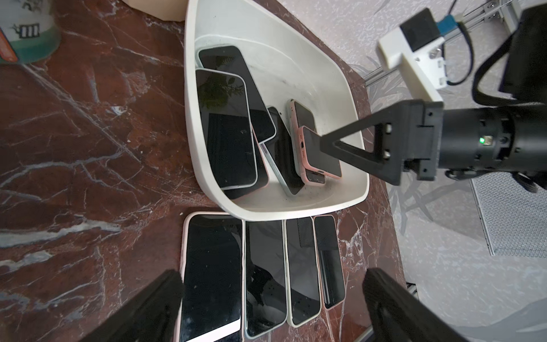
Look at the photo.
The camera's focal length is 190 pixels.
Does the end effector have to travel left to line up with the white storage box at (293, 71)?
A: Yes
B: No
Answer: B
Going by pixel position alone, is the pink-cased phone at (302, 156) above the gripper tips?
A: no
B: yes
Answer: B
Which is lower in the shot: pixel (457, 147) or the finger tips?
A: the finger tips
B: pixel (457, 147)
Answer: A
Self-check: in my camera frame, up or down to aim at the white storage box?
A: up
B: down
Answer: A
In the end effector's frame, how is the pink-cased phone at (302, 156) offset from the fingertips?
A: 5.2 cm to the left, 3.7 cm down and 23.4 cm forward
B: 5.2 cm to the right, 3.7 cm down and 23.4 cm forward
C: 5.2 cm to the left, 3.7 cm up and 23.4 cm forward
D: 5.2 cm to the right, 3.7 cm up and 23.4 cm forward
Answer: B
